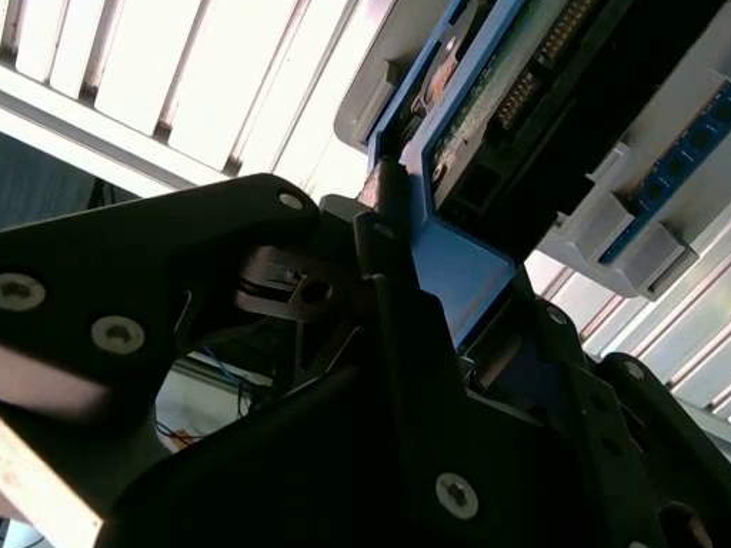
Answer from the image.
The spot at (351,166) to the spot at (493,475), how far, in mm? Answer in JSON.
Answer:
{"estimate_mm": 253}
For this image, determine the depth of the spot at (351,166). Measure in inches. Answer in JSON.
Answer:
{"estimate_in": 12.1}
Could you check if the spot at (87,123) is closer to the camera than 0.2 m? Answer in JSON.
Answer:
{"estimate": false}
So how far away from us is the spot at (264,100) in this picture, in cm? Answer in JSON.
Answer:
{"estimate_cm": 29.1}
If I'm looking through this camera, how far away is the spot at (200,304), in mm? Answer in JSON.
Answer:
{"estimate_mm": 98}
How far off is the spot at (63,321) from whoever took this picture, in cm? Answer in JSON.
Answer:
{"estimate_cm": 6.8}
